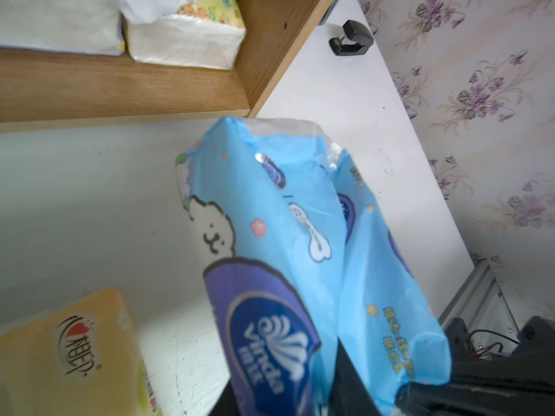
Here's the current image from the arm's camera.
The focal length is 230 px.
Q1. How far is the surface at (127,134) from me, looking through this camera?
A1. 21.3 centimeters

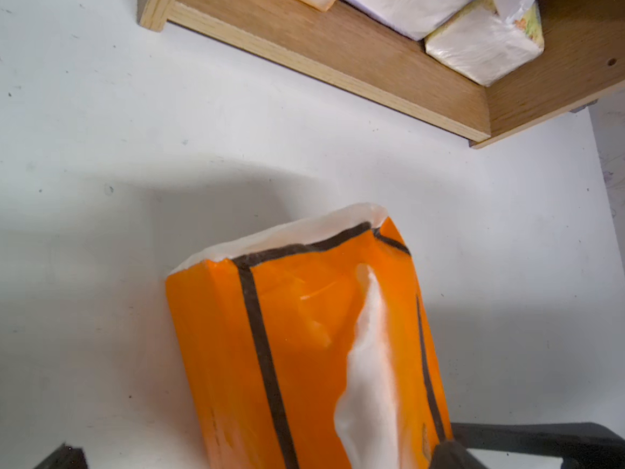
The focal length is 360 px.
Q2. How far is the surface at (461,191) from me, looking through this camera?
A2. 35.3 centimeters

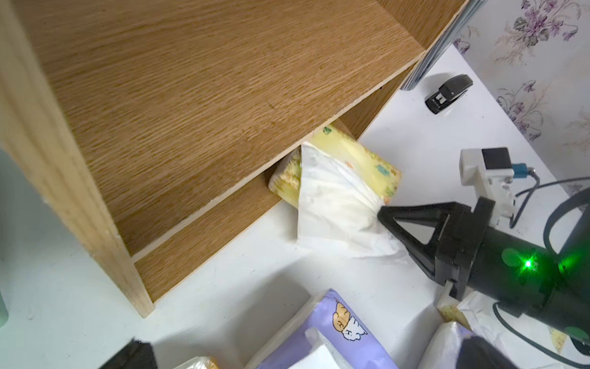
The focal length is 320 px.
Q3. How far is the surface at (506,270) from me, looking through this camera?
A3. 27.0 centimeters

